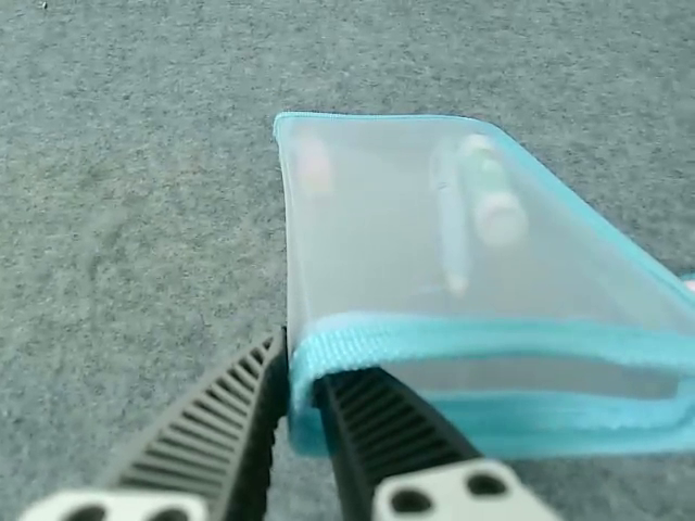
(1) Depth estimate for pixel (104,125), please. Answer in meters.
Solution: 0.28
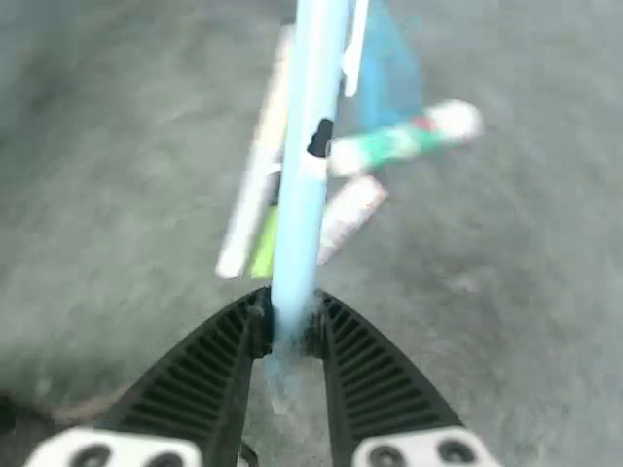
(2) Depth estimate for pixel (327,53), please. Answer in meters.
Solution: 0.10
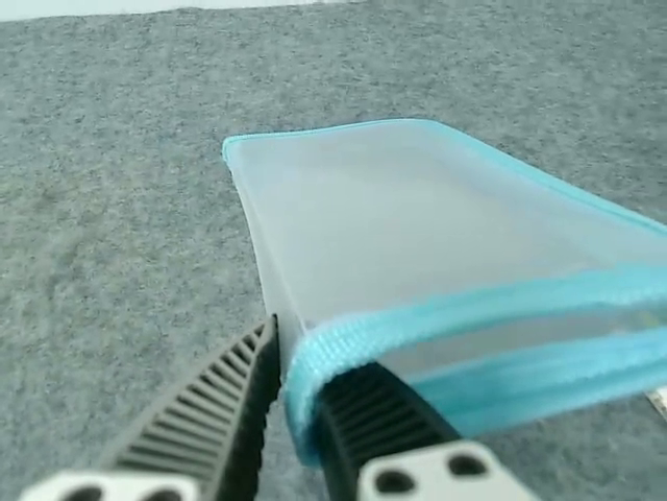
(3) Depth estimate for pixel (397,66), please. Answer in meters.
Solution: 0.31
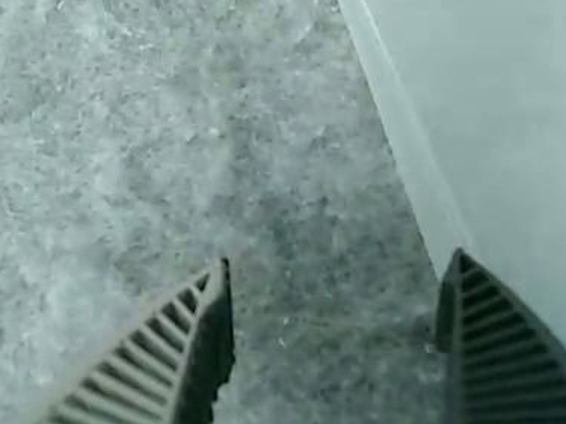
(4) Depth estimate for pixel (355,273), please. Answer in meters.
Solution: 0.16
